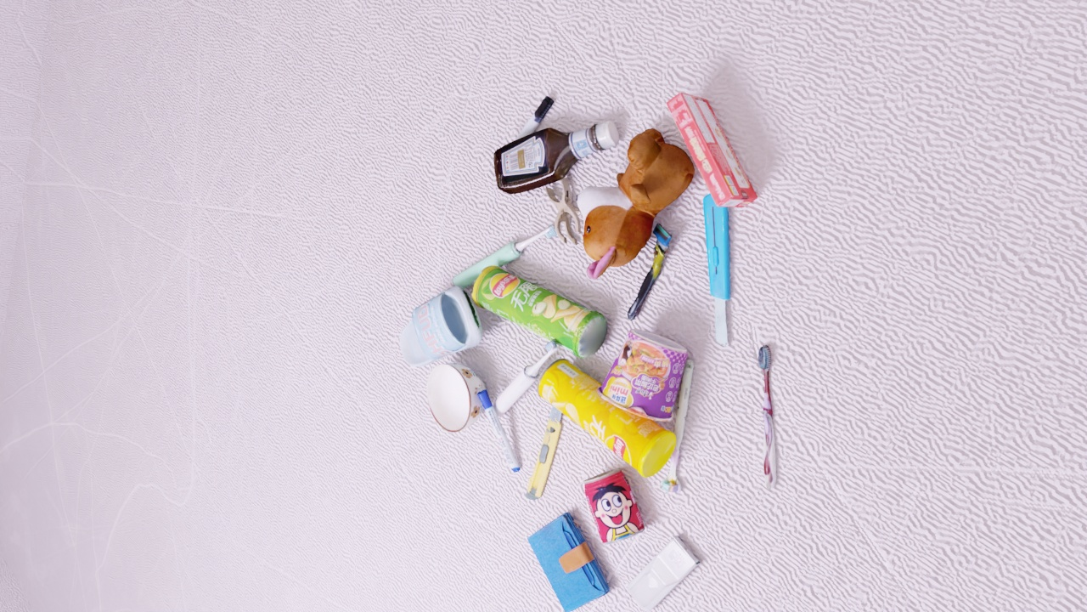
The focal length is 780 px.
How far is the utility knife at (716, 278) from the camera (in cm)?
102.3
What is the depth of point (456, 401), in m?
1.257
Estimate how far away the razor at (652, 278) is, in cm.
108.4
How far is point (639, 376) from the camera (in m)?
1.005
